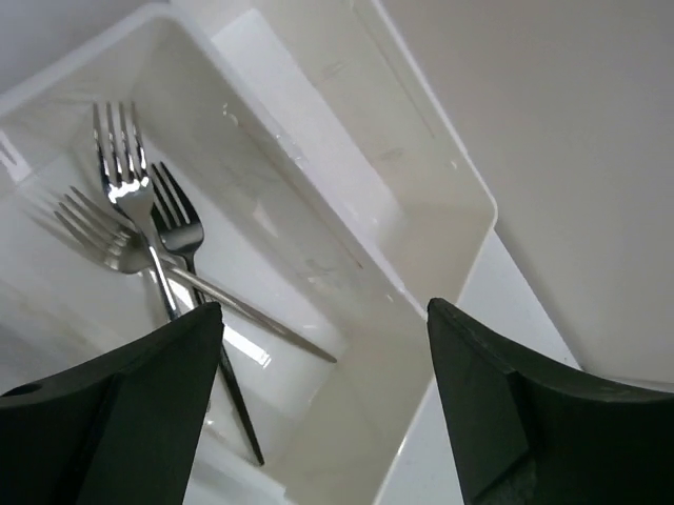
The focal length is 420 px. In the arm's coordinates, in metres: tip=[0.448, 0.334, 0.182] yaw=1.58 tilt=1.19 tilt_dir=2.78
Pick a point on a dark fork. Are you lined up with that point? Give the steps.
Dark fork: at (187, 225)
Going straight down, the gripper lands at: (170, 318)
Error right in the picture ≈ 0.001 m
Error up in the picture ≈ 0.055 m
Picture right, in the arm's axes = (cos(yaw), sin(yaw)) = (cos(1.58), sin(1.58)) = (-0.009, 1.000)
Picture up, in the arm's axes = (-sin(yaw), cos(yaw)) = (-1.000, -0.009)
Move = error right × picture right + error up × picture up = 0.001 × (-0.009, 1.000) + 0.055 × (-1.000, -0.009) = (-0.055, 0.001) m
Target = tip + move = (0.448, 0.334) + (-0.055, 0.001) = (0.393, 0.335) m
Distance to move = √((-0.055)² + 0.001²) = 0.055 m
Lined up (within 0.02 m)? 0.055 ≥ 0.02, so no
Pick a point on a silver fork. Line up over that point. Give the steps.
Silver fork: at (132, 201)
Going straight down, the gripper lands at: (170, 318)
Error right in the picture ≈ -0.031 m
Error up in the picture ≈ 0.065 m
Picture right, in the arm's axes = (cos(yaw), sin(yaw)) = (cos(1.58), sin(1.58)) = (-0.009, 1.000)
Picture up, in the arm's axes = (-sin(yaw), cos(yaw)) = (-1.000, -0.009)
Move = error right × picture right + error up × picture up = -0.031 × (-0.009, 1.000) + 0.065 × (-1.000, -0.009) = (-0.065, -0.032) m
Target = tip + move = (0.448, 0.334) + (-0.065, -0.032) = (0.383, 0.302) m
Distance to move = √((-0.065)² + (-0.032)²) = 0.072 m
Lined up already (within 0.02 m)? 0.072 ≥ 0.02, so no
